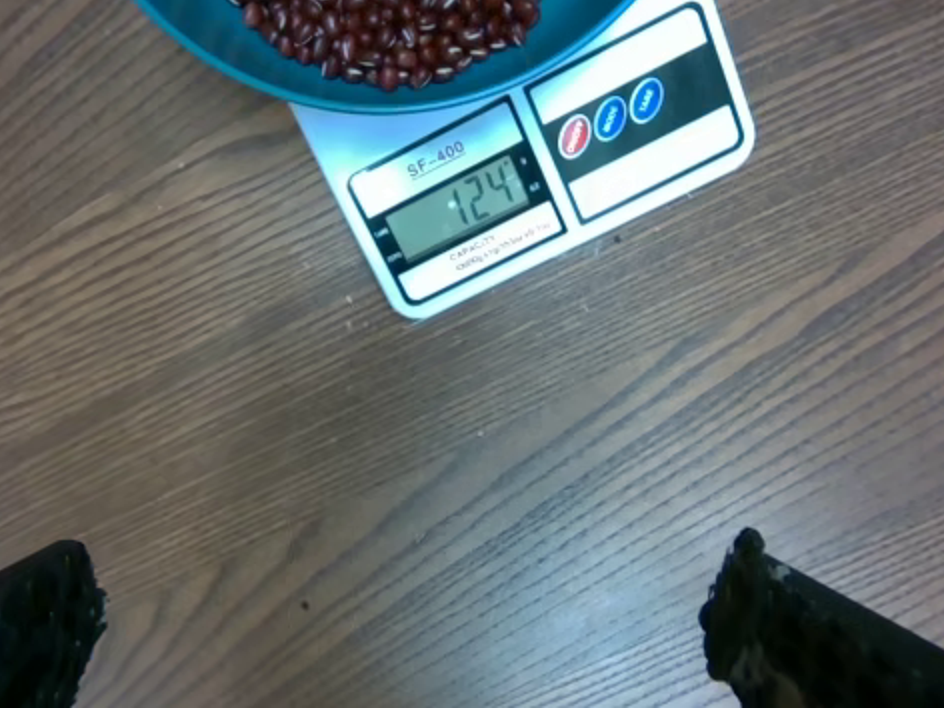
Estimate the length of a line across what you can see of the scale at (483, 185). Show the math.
Real size ≈ 15.4 cm
Edge pixels: (347, 216), (740, 86)
Size in pixels = sqrt((740 - 347)^2 + (216 - 86)^2) = 414 px
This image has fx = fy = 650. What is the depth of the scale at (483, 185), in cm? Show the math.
Distance = focal length * real size / size in pixels = 650 * 15.4 / 414 = 24.2 cm
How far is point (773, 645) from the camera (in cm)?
8.3
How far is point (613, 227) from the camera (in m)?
0.253
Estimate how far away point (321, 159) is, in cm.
24.6
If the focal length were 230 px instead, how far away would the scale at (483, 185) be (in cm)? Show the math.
Distance = focal length * real size / size in pixels = 230 * 15.4 / 414 = 8.6 cm
